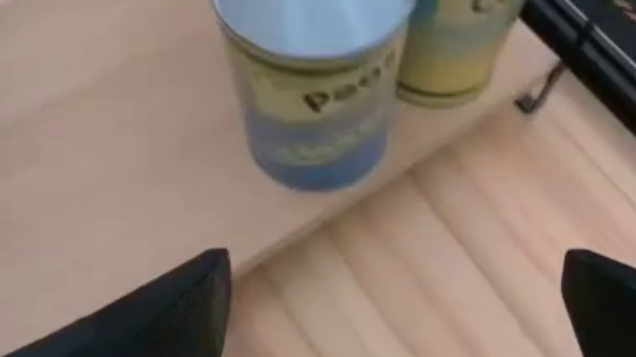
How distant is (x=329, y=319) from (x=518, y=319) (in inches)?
3.72

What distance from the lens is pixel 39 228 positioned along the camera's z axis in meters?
0.24

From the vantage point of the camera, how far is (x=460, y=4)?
203 mm

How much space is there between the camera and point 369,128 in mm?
212

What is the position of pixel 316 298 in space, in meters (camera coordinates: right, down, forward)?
(0.000, 0.060, 0.270)

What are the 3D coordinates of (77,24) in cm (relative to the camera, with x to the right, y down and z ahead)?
(-12.6, -8.1, 29.0)

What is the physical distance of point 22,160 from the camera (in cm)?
25.6

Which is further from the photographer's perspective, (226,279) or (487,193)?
(487,193)

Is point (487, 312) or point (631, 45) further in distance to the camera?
point (631, 45)

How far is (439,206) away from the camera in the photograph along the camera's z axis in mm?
290

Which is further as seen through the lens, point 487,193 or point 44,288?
point 487,193

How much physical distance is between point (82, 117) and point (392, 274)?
0.17 m

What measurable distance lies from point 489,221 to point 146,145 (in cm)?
17.9

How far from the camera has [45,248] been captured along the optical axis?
0.781 feet

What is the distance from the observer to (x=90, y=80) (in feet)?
0.90

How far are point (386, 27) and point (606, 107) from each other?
0.706ft

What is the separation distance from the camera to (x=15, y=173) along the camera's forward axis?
0.25 m

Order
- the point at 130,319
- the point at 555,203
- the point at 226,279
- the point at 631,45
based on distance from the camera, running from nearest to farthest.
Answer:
the point at 130,319
the point at 226,279
the point at 555,203
the point at 631,45

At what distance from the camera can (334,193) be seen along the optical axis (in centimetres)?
24.7

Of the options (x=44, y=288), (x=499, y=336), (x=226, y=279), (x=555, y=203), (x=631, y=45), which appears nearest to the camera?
(x=226, y=279)

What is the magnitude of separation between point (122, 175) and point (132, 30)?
0.08 meters

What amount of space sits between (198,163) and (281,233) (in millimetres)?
52

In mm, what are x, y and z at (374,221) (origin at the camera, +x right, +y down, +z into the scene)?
(31, 23, 287)
